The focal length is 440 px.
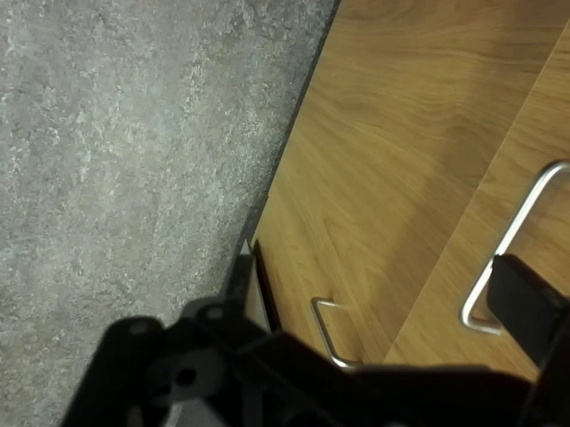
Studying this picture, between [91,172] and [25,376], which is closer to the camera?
[91,172]

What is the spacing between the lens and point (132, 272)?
3.510 ft

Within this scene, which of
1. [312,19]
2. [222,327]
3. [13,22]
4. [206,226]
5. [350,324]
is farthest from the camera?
[206,226]

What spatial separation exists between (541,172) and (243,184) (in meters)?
0.840

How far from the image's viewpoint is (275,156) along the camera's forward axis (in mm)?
1025

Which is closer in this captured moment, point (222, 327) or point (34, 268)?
point (222, 327)

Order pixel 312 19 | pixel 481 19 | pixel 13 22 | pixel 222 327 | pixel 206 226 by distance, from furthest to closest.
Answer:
1. pixel 206 226
2. pixel 312 19
3. pixel 13 22
4. pixel 481 19
5. pixel 222 327

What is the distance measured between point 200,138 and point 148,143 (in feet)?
0.362

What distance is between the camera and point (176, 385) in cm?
11.4

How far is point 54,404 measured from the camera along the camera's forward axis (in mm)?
1178

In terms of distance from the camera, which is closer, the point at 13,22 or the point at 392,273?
the point at 392,273

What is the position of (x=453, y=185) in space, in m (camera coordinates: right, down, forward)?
(0.143, -0.023, 0.368)

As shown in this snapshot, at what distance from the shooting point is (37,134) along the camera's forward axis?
88.1cm

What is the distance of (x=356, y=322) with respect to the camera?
46.9 centimetres

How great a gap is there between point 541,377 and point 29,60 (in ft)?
3.153

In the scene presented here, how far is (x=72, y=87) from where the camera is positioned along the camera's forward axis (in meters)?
0.857

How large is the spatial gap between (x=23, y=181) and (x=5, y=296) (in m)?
0.295

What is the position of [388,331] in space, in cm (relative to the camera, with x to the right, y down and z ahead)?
(9.7, 11.1, 40.5)

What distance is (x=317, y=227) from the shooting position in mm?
651

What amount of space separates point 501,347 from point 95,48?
0.854 m

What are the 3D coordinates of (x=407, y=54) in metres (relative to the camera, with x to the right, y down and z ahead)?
(0.144, -0.189, 0.515)

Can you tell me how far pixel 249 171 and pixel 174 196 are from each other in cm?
18.2

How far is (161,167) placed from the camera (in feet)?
3.191
